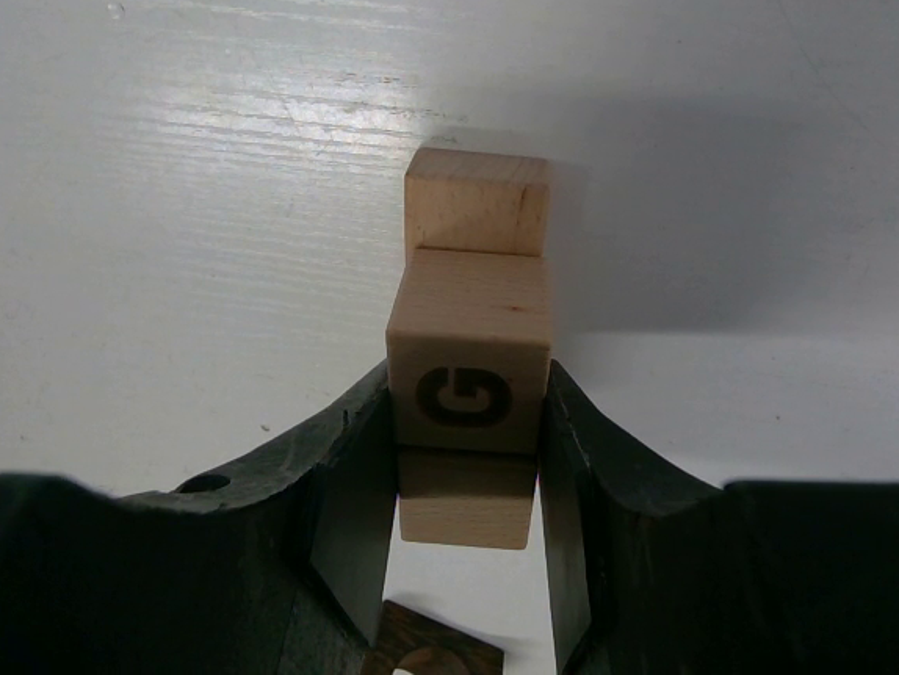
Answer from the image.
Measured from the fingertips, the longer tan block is 4.3 cm away.
